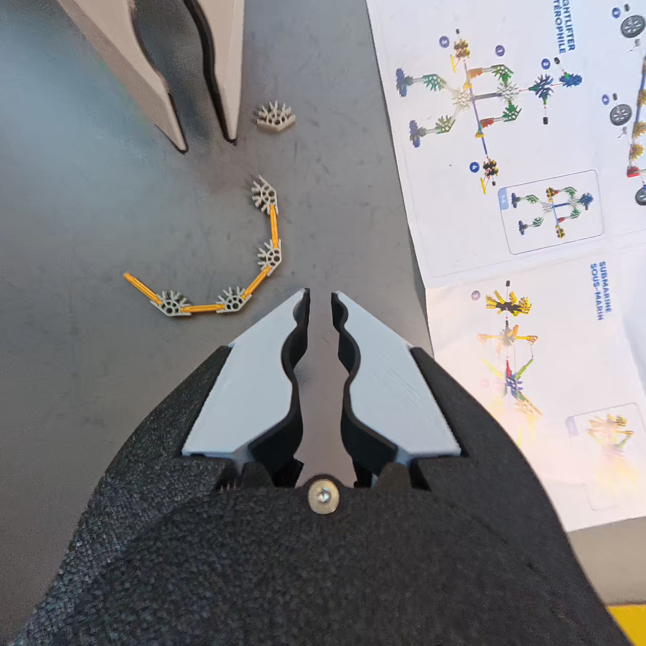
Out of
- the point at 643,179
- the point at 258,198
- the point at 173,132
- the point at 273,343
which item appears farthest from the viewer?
the point at 643,179

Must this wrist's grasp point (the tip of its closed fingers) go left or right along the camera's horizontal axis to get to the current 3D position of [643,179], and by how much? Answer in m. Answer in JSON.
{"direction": "right", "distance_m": 0.226}

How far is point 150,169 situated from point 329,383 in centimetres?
16.7

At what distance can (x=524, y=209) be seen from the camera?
0.607 feet

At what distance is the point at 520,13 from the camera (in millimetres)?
175

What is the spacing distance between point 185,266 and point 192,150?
0.222 ft

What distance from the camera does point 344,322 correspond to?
0.11 m

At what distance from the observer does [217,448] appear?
2.53 inches

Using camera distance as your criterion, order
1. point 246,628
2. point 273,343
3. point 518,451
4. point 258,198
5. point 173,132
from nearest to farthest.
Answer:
point 246,628 → point 518,451 → point 273,343 → point 173,132 → point 258,198

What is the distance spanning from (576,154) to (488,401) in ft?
0.59

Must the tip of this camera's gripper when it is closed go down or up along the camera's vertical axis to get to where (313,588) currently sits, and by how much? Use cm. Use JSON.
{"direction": "down", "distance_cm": 5.5}

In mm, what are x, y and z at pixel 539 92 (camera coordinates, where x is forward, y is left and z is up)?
(181, -144, 154)

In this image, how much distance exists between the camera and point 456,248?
0.591 ft

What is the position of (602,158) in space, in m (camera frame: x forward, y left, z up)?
(0.188, -0.194, 0.114)

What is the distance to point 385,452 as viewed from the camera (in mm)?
66

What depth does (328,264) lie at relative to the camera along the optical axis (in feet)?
0.57

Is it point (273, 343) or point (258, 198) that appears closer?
point (273, 343)

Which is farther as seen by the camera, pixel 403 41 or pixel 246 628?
pixel 403 41

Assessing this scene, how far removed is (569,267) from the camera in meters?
0.19

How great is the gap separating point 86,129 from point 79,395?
151 millimetres

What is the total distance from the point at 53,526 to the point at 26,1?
293 mm

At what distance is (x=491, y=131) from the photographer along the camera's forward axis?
0.587 feet

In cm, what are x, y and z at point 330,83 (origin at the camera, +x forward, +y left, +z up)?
(16.5, -0.4, 14.6)

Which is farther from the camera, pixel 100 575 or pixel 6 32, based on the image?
pixel 6 32

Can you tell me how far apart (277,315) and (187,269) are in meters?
0.09

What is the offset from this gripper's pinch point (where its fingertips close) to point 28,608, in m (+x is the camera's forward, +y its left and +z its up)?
(0.011, 0.178, -0.187)

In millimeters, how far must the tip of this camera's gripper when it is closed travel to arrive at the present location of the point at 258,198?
72
